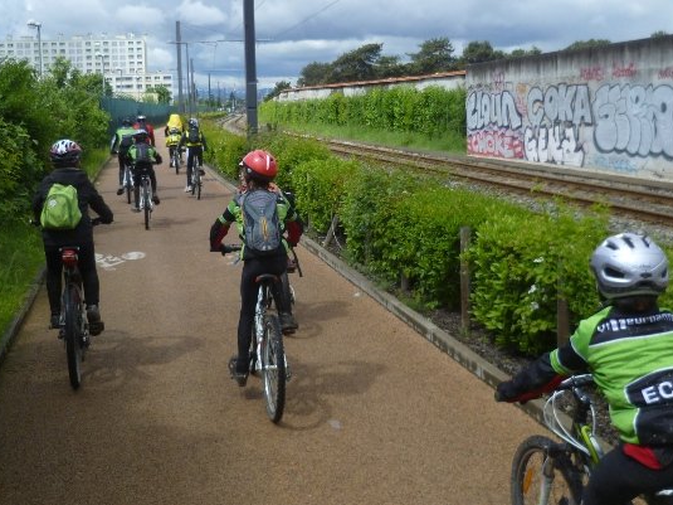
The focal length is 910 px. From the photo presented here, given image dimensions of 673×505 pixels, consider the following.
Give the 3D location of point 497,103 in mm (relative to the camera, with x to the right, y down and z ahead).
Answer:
(5459, -5032, 30688)

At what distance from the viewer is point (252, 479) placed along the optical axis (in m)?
4.98

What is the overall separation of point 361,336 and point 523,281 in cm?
192

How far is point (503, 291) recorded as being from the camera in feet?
22.1

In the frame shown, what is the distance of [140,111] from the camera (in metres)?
59.5

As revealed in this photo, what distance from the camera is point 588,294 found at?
5.62 m

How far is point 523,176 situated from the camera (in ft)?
71.5

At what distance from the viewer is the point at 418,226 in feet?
27.4

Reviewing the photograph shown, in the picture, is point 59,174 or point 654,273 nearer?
point 654,273

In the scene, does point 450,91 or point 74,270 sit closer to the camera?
point 74,270

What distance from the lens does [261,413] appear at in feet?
19.8

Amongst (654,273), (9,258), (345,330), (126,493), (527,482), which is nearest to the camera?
(654,273)

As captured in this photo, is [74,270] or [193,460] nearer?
[193,460]

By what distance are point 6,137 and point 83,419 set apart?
24.0 ft

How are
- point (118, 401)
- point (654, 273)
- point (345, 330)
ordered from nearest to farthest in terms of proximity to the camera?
point (654, 273)
point (118, 401)
point (345, 330)

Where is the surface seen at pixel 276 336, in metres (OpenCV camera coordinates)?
(-0.38, 0.52, 5.65)

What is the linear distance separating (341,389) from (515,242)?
1.64 m

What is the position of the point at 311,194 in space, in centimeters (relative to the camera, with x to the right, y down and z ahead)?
(-37, -86, 1341)

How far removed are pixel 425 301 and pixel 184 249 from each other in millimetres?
5246

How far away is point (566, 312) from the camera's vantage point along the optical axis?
5967mm

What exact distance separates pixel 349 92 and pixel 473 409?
1927 inches

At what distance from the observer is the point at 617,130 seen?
23229 millimetres

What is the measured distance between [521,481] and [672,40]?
1918cm
